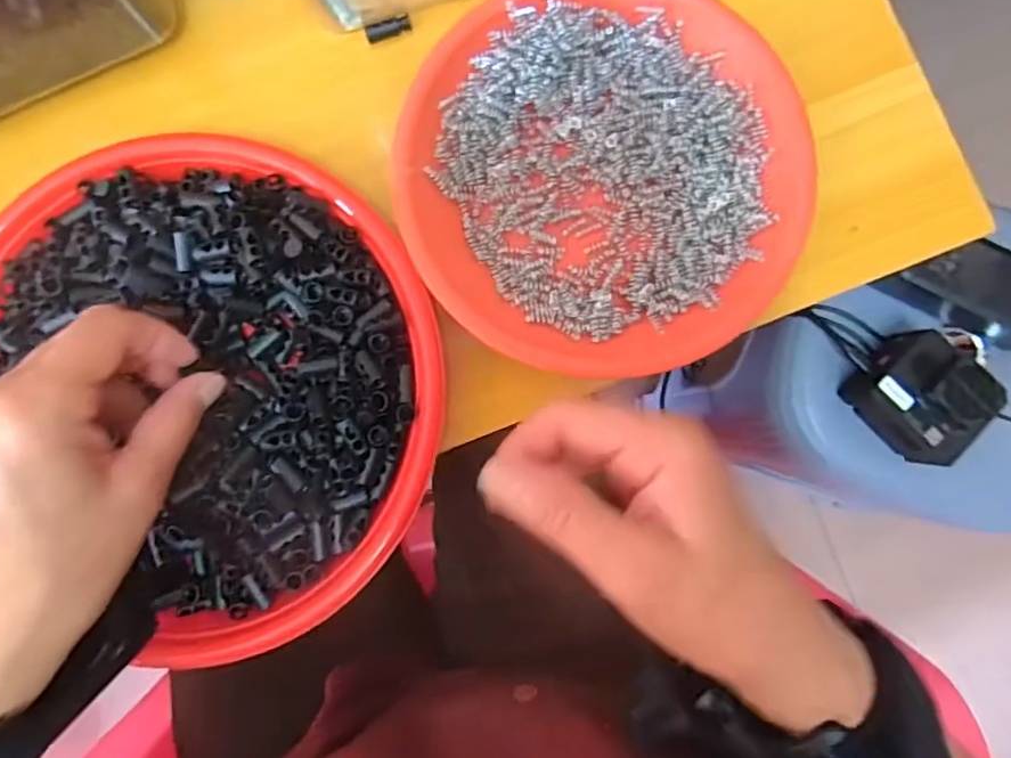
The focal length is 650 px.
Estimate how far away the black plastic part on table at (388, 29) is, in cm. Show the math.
Endpoints: (365, 36), (411, 21)
True span: about 2.5 cm
Apparent span = sqrt((411 - 365)^2 + (36 - 21)^2) = 48 px
Distance = focal length * true span / apparent span = 650 * 2.5 / 48 = 33.9 cm
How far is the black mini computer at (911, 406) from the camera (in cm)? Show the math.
Endpoints: (881, 341), (977, 438)
True span: about 10.1 cm
Apparent span = sqrt((977 - 881)^2 + (438 - 341)^2) = 136 px
Distance = focal length * true span / apparent span = 650 * 10.1 / 136 = 48.3 cm
